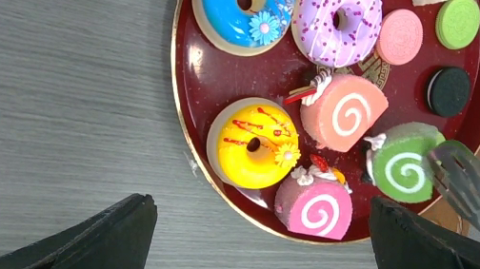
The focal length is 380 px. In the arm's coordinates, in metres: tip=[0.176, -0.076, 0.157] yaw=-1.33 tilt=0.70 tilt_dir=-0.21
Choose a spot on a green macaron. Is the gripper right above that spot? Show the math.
Green macaron: at (459, 17)
Where the gripper would land: (199, 140)
Gap right in the picture: about 0.231 m
Gap up in the picture: about 0.093 m
Picture right, in the arm's axes = (cos(yaw), sin(yaw)) = (cos(-1.33), sin(-1.33)) = (0.238, -0.971)
Picture up, in the arm's axes = (-sin(yaw), cos(yaw)) = (0.971, 0.238)
Move = gap right * picture right + gap up * picture up = 0.231 * (0.238, -0.971) + 0.093 * (0.971, 0.238) = (0.145, -0.202) m
New position = tip + move = (0.176, -0.076) + (0.145, -0.202) = (0.321, -0.278) m
Length of the move = sqrt(0.145^2 + (-0.202)^2) = 0.249 m
Lined up (within 0.02 m)? 0.249 >= 0.02, so no
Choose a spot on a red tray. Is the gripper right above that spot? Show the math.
Red tray: at (211, 79)
Where the gripper would land: (199, 140)
Gap right in the picture: about 0.013 m
Gap up in the picture: about 0.042 m
Picture right, in the arm's axes = (cos(yaw), sin(yaw)) = (cos(-1.33), sin(-1.33)) = (0.238, -0.971)
Picture up, in the arm's axes = (-sin(yaw), cos(yaw)) = (0.971, 0.238)
Move = gap right * picture right + gap up * picture up = 0.013 * (0.238, -0.971) + 0.042 * (0.971, 0.238) = (0.044, -0.003) m
New position = tip + move = (0.176, -0.076) + (0.044, -0.003) = (0.220, -0.079) m
Length of the move = sqrt(0.044^2 + (-0.003)^2) = 0.044 m
Lined up (within 0.02 m)? 0.044 >= 0.02, so no
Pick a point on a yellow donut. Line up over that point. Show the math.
Yellow donut: at (260, 126)
Where the gripper would land: (199, 140)
Gap right in the picture: about 0.040 m
Gap up in the picture: about 0.011 m
Picture right, in the arm's axes = (cos(yaw), sin(yaw)) = (cos(-1.33), sin(-1.33)) = (0.238, -0.971)
Picture up, in the arm's axes = (-sin(yaw), cos(yaw)) = (0.971, 0.238)
Move = gap right * picture right + gap up * picture up = 0.040 * (0.238, -0.971) + 0.011 * (0.971, 0.238) = (0.020, -0.036) m
New position = tip + move = (0.176, -0.076) + (0.020, -0.036) = (0.196, -0.112) m
Length of the move = sqrt(0.020^2 + (-0.036)^2) = 0.041 m
Lined up before moving (within 0.02 m)? 0.041 >= 0.02, so no
